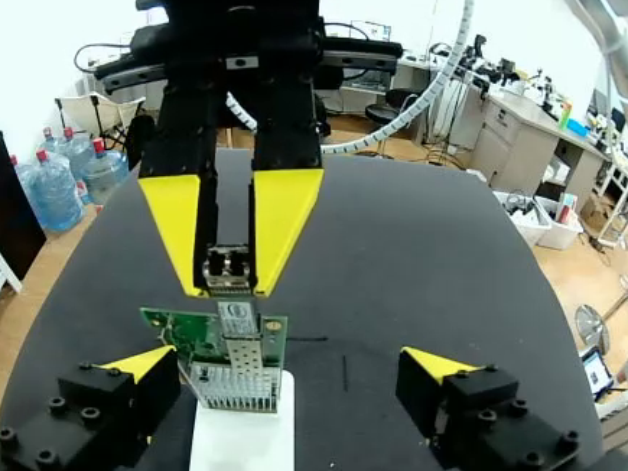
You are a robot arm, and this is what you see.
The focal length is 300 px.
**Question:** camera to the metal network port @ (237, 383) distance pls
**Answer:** 159 mm

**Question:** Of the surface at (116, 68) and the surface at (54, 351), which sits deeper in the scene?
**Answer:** the surface at (54, 351)

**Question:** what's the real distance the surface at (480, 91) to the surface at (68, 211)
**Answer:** 2654 mm

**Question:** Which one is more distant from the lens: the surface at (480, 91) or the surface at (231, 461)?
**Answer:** the surface at (480, 91)

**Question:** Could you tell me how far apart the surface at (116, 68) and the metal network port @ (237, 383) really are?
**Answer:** 179 mm

